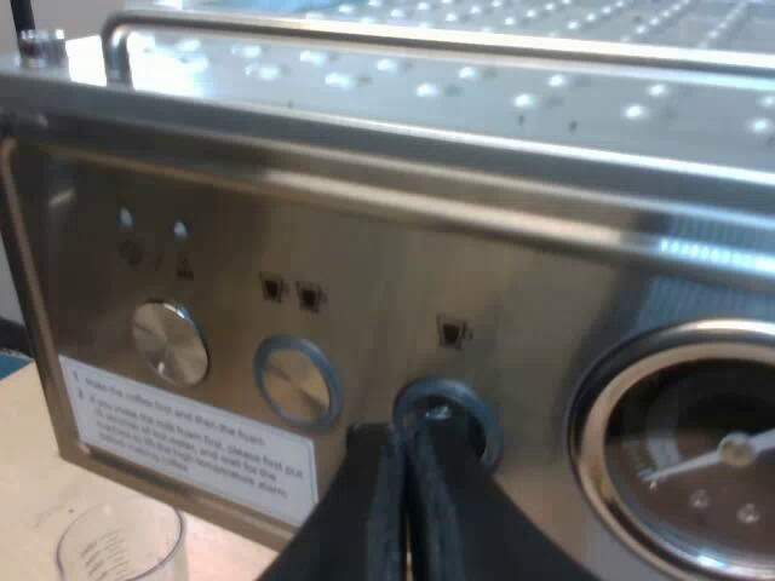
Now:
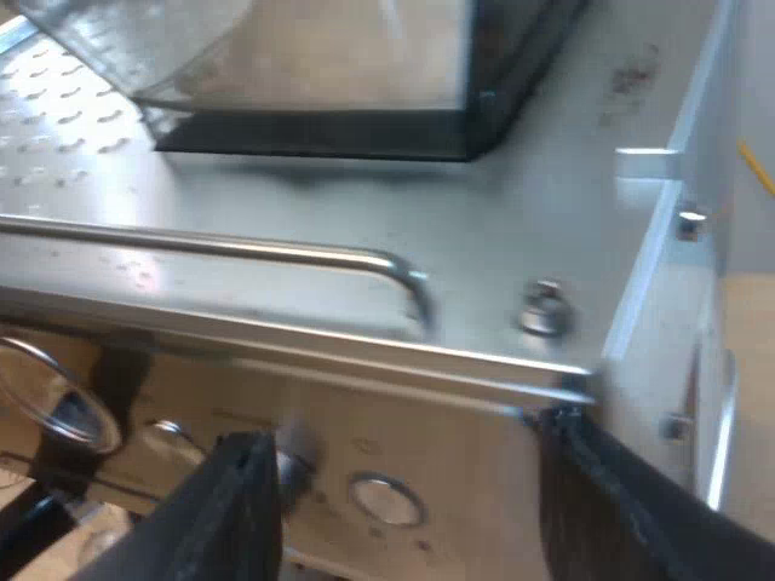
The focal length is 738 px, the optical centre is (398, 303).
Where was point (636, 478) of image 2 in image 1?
on the gripper
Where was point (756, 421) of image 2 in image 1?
out of view
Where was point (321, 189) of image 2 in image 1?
out of view
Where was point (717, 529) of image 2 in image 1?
on the gripper
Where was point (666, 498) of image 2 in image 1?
on the gripper
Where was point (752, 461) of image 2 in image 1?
out of view
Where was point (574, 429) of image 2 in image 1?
on the gripper
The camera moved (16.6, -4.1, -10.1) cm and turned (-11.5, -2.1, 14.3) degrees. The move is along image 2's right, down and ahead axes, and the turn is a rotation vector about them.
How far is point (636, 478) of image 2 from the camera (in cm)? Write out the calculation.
In image 1: it moves with the camera, so can't triangulate
Depth ≈ 9.3 cm
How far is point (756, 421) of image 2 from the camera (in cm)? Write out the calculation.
In image 1: out of view, so can't triangulate
Depth ≈ 48.0 cm
